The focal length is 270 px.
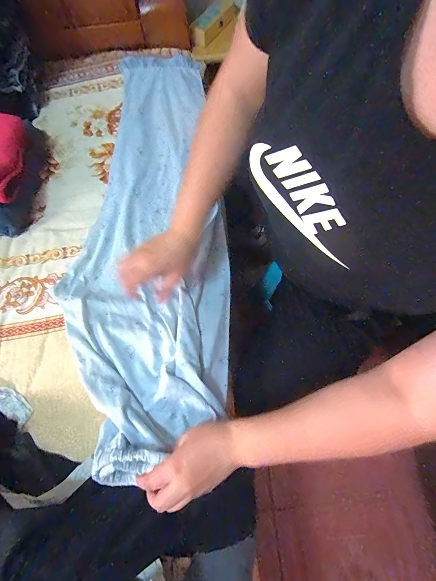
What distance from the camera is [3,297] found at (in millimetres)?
502

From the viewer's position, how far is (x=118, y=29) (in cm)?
73.6

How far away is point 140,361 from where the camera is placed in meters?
0.437

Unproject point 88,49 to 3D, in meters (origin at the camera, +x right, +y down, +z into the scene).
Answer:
(-0.349, -0.650, 0.739)

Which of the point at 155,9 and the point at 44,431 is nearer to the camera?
the point at 44,431

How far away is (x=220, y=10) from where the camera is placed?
81.5 centimetres

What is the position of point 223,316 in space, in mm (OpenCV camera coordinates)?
(10, 47, 498)

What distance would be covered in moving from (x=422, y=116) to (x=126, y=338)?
0.435 m

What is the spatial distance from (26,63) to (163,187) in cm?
46.1

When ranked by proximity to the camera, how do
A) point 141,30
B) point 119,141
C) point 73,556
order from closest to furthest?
point 73,556 < point 119,141 < point 141,30

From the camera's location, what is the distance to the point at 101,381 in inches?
16.27

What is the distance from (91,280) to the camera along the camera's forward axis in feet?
1.610

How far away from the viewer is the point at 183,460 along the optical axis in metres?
0.320

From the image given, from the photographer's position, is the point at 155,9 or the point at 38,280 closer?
the point at 38,280

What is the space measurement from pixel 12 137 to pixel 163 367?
0.617 metres

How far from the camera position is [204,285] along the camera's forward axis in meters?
0.502

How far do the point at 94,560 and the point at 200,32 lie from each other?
117.8cm

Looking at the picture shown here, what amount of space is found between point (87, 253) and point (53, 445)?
323 millimetres

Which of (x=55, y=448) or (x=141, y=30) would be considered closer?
(x=55, y=448)

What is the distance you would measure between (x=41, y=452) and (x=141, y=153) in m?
0.593

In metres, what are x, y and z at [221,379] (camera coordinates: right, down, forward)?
(0.007, 0.146, 0.453)

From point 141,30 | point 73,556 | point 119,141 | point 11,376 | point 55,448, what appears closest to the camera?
point 73,556

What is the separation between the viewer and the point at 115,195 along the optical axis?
1.877 feet
